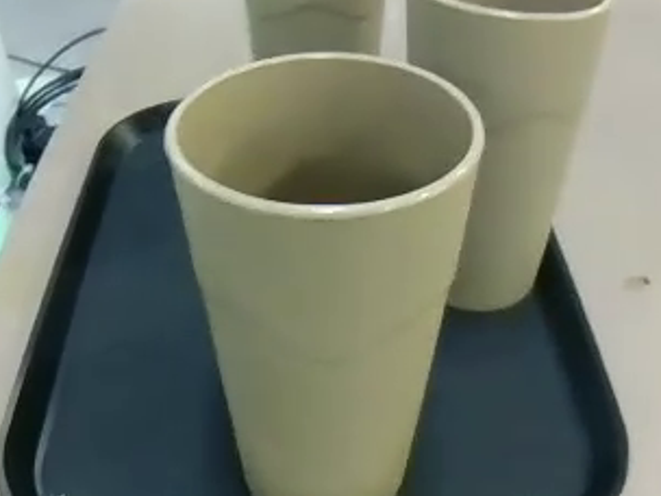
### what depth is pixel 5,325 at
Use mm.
376 mm

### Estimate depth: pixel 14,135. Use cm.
72.7 cm

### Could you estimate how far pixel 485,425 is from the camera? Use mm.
328 mm

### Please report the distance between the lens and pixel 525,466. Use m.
0.311 m

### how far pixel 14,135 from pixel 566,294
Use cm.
57.0 cm

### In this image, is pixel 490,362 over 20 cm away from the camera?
yes

